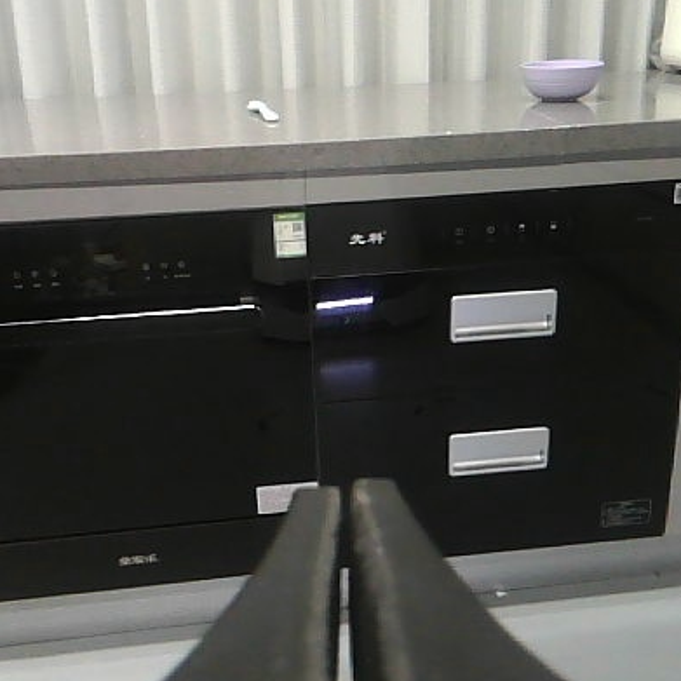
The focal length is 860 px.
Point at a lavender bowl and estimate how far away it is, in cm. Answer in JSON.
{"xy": [558, 80], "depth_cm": 137.8}
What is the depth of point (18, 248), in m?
1.174
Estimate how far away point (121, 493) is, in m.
1.331
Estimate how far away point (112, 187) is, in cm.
116.3
